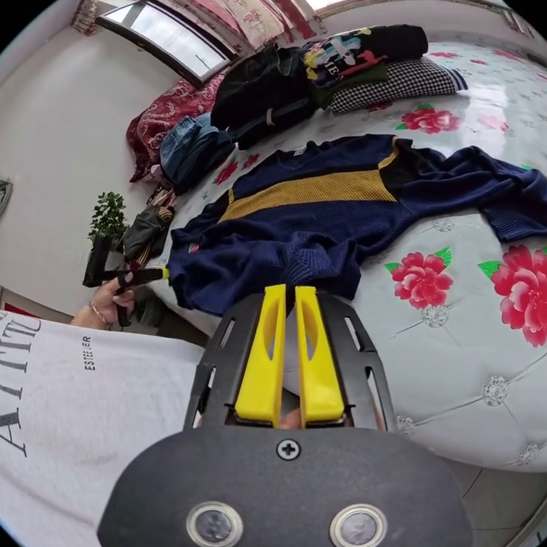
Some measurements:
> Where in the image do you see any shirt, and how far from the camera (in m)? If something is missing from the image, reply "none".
column 315, row 206, 0.347 m
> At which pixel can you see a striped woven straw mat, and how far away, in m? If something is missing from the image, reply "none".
none
